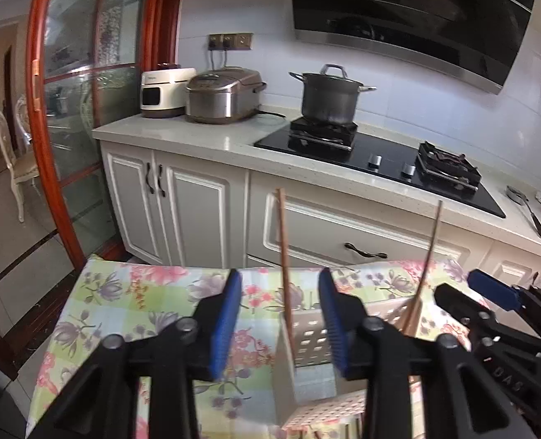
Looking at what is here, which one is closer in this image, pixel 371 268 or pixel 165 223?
pixel 371 268

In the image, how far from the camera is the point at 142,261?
50.60 inches

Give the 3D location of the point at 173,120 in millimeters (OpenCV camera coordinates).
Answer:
(-416, -418, 971)

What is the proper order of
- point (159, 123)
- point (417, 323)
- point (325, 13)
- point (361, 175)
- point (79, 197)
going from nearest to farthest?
point (417, 323) → point (361, 175) → point (325, 13) → point (159, 123) → point (79, 197)

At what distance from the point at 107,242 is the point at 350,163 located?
1.419 m

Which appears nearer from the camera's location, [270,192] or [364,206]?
[364,206]

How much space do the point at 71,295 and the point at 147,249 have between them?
859mm

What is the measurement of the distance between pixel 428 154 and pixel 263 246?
626 millimetres

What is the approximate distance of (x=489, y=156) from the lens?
0.833 m

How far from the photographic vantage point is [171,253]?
107.1 centimetres

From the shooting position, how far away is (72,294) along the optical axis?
1.092ft

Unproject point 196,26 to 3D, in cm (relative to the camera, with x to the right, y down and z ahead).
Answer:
(-41.2, -103.5, 104.2)

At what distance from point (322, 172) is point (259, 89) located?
0.593 m

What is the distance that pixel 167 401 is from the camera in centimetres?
4.5

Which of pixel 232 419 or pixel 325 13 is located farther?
pixel 325 13

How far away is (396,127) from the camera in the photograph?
3.195ft

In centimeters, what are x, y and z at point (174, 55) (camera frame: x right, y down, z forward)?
(-55.3, -92.5, 115.6)

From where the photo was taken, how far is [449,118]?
2.782ft

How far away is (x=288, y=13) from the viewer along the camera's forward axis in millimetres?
872

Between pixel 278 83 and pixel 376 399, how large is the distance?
123.0 cm

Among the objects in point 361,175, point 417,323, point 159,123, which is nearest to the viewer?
point 417,323

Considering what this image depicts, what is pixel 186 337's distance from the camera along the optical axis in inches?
2.75

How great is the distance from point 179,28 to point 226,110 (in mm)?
790
